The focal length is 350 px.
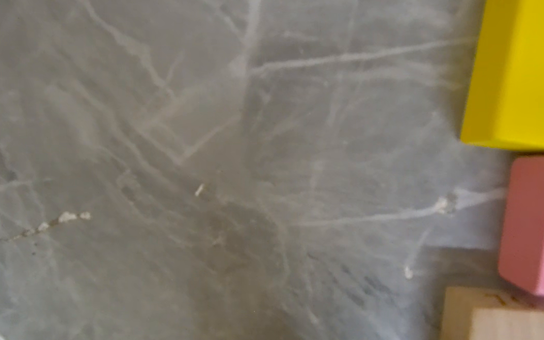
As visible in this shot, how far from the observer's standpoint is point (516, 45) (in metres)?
0.076

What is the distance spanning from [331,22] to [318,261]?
5.7 centimetres

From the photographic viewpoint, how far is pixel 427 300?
9.1cm

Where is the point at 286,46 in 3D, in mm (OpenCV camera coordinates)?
(3, -28, 91)

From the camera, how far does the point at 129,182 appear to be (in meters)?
0.093

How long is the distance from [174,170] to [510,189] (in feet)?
0.282

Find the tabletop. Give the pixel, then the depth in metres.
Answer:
[29, 181], 0.093 metres

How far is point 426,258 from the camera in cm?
9.1

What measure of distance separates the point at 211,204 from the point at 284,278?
0.089 ft

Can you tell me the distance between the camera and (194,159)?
0.092m

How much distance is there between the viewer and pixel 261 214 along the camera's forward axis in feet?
0.301

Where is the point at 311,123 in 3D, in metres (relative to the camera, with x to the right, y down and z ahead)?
(0.010, -0.011, 0.091)

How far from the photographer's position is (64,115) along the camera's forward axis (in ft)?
0.305

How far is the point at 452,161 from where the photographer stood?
3.56 inches

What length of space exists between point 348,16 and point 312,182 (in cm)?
3.9
